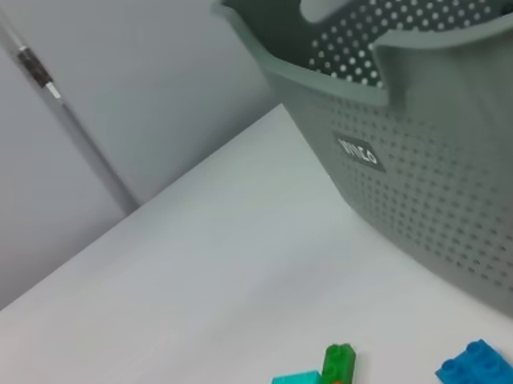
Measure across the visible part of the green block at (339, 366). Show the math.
Physical size ≈ 1.8 cm
Endpoints: (322, 364), (354, 368)
Size in pixels = √((354 - 322)² + (368 - 364)²) = 32 px
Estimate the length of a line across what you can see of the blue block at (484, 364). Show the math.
Physical size ≈ 3.5 cm
Endpoints: (443, 364), (509, 364)
Size in pixels = 509 - 443 = 66 px
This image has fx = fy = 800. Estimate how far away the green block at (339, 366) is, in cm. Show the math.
Distance = focal length · physical size / size in pixels = 800 · 1.8 / 32 = 45.0 cm
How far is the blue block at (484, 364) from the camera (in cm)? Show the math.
Distance = focal length · physical size / size in pixels = 800 · 3.5 / 66 = 42.4 cm
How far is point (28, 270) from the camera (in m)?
0.847
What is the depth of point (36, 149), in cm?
82.8
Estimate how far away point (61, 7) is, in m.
0.817
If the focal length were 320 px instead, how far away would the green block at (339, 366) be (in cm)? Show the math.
Distance = focal length · physical size / size in pixels = 320 · 1.8 / 32 = 18.0 cm
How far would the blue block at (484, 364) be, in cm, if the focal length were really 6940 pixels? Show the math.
Distance = focal length · physical size / size in pixels = 6940 · 3.5 / 66 = 368.0 cm
